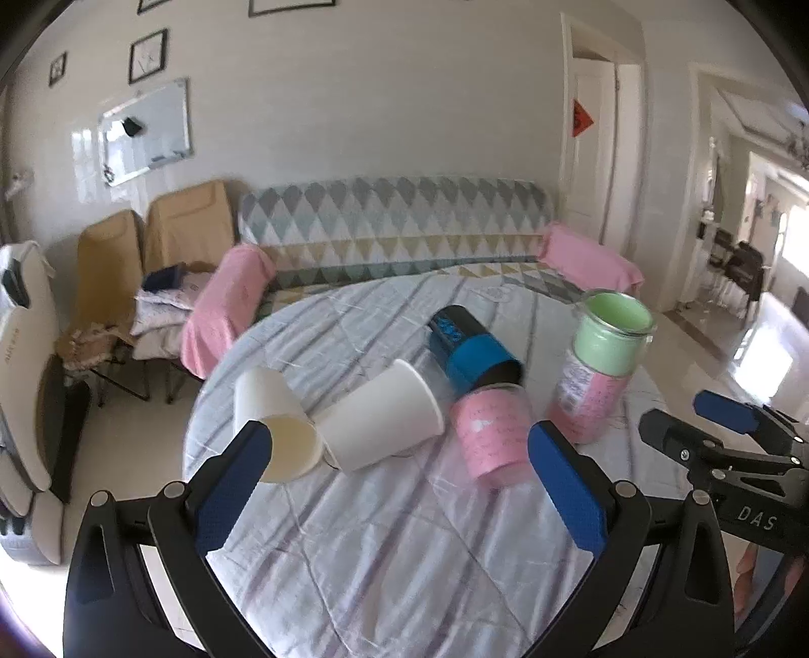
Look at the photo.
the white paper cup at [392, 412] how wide In reality, the white paper cup at [392, 412] is 5.9 cm wide.
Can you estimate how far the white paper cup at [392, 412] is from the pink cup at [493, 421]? Going straight from the pink cup at [493, 421] to the white paper cup at [392, 412] covers 7.4 cm.
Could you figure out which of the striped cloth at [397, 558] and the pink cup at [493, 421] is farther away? Of the striped cloth at [397, 558] and the pink cup at [493, 421], the more remote from the camera is the pink cup.
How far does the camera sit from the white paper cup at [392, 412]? From where the picture was taken, the white paper cup at [392, 412] is about 22.2 cm away.
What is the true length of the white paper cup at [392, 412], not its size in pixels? The span of the white paper cup at [392, 412] along its longest direction is 8.7 cm.
